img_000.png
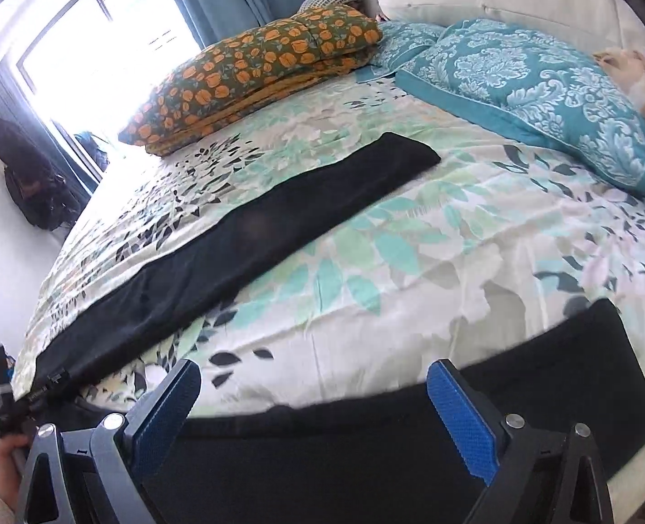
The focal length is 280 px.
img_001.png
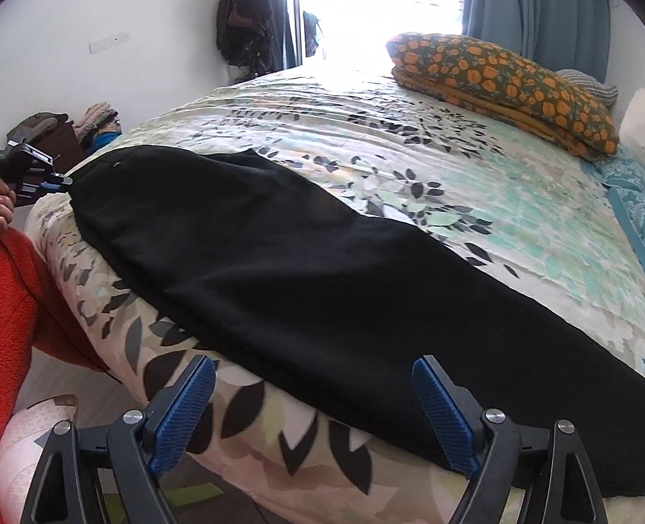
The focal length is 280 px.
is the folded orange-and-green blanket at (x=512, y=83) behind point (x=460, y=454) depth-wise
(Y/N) Y
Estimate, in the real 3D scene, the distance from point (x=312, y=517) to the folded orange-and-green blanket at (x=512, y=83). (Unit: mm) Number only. 1144
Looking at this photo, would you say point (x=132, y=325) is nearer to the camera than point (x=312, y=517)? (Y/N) N
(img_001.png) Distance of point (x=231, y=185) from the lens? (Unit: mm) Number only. 317
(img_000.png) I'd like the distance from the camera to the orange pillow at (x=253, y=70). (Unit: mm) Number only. 712
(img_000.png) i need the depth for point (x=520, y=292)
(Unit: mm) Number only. 192
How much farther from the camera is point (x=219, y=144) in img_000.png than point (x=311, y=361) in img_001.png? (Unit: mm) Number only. 549
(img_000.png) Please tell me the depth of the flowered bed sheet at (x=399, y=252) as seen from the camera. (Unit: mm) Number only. 270
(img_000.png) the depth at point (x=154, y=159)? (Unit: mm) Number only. 963
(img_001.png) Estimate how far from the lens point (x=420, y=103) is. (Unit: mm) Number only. 792
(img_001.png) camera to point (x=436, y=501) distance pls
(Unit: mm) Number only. 116
